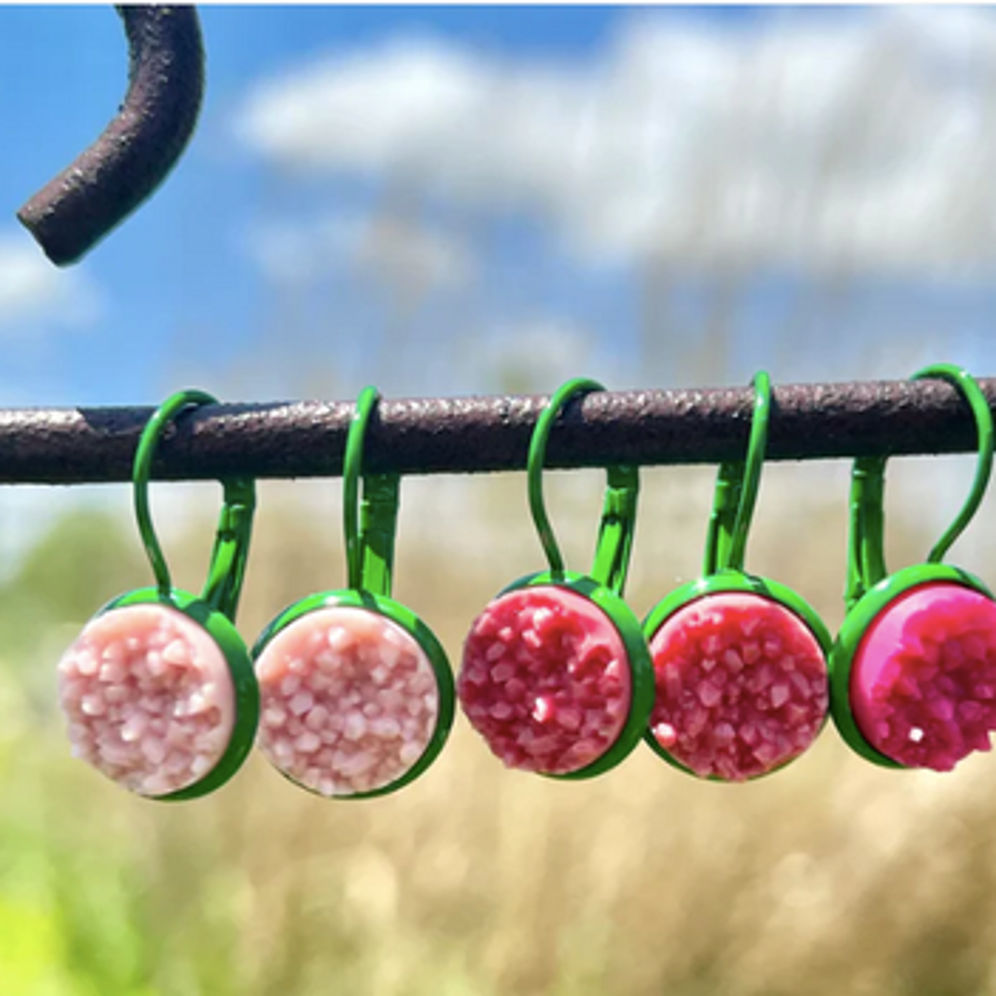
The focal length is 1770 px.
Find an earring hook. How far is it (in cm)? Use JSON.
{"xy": [875, 486], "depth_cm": 11.0}
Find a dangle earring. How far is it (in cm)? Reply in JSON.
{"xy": [168, 659], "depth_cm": 10.5}
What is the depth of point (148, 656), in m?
0.105
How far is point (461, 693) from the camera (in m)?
0.109
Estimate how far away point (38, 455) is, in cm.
11.0
